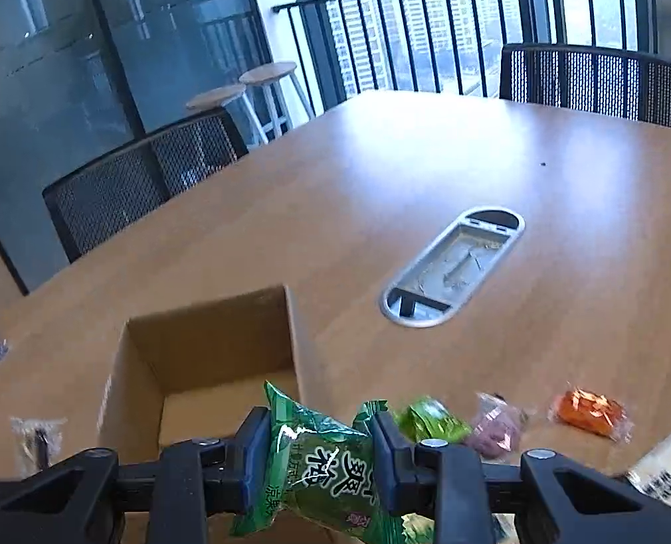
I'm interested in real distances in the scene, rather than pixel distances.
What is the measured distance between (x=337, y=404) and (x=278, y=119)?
2136 millimetres

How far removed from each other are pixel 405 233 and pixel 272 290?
0.920ft

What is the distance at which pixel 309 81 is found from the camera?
2.573 meters

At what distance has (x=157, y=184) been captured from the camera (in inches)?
40.80

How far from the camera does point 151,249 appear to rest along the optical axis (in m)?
0.774

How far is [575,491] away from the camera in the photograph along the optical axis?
0.250 ft

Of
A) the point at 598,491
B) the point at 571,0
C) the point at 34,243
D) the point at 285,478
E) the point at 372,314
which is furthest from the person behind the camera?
the point at 34,243

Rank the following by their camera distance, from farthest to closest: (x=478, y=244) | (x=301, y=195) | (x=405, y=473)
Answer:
(x=301, y=195), (x=478, y=244), (x=405, y=473)

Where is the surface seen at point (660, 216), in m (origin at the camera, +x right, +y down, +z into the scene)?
(0.441, -0.082, 0.570)

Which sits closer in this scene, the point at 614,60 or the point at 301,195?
the point at 301,195

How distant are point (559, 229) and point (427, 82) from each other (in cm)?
171.3

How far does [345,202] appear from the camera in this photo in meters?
0.763

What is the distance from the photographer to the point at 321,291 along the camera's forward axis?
586mm

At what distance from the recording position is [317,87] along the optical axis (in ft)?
8.425

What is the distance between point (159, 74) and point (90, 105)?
37.7cm

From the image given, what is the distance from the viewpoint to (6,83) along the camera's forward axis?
1619 millimetres

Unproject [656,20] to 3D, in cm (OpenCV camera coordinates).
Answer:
(108.8, -87.2, 126.3)

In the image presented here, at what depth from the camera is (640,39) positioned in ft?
4.468

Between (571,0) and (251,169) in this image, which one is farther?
(571,0)

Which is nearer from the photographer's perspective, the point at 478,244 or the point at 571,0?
the point at 478,244

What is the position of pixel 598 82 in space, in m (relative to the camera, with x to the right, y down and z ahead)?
(0.613, -0.449, 0.982)

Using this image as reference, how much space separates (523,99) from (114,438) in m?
1.137

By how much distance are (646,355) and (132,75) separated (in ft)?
7.464
